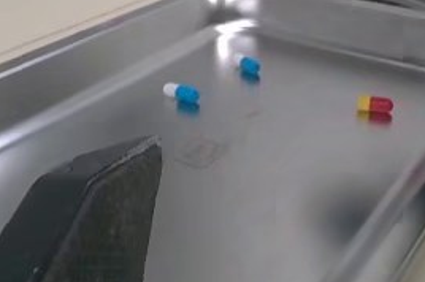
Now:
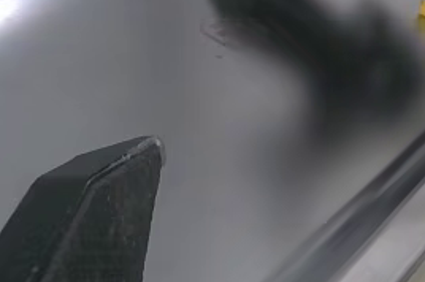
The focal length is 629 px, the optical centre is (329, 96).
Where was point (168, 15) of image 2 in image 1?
hidden
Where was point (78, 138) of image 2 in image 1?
hidden
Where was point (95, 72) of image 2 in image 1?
hidden
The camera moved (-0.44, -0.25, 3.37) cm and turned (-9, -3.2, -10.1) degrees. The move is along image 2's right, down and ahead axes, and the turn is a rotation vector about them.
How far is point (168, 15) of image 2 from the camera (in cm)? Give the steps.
In image 1: hidden, so can't triangulate
Depth by eye ~ 23.2 cm
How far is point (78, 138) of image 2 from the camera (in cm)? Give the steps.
In image 1: hidden, so can't triangulate
Depth by eye ~ 17.4 cm
